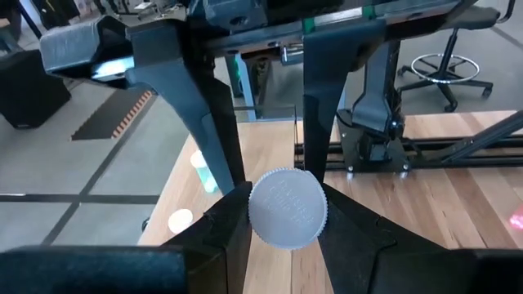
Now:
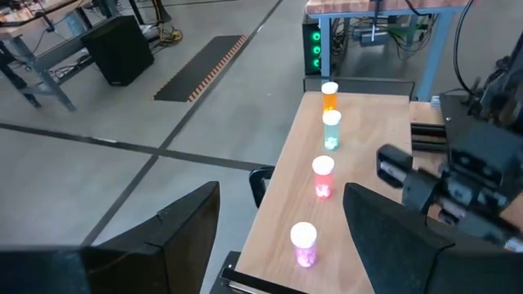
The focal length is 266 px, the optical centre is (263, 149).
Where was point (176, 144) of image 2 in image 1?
[99, 187]
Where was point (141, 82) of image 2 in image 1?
[56, 121]
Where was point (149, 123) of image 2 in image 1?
[66, 168]
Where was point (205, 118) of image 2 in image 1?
[132, 154]
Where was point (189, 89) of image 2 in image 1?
[113, 124]
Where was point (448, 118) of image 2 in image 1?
[343, 134]
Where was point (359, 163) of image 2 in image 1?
hidden
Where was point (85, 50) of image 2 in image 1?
out of view
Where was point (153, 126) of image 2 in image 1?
[71, 171]
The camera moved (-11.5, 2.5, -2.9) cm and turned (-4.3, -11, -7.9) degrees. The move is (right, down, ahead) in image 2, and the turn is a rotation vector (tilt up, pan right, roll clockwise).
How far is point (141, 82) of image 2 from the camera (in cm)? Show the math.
Match in image 1: (56, 121)
Lens distortion: small
With the camera's turn undone = (56, 121) rotated by (4.3, 11, 7.9) degrees = (132, 83)
Disparity in x = 132 − 141 = -9 px, too small to triangulate
Depth by eye ≈ 312.2 cm
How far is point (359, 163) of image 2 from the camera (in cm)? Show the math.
Match in image 1: hidden, so can't triangulate
Depth by eye ≈ 39.7 cm
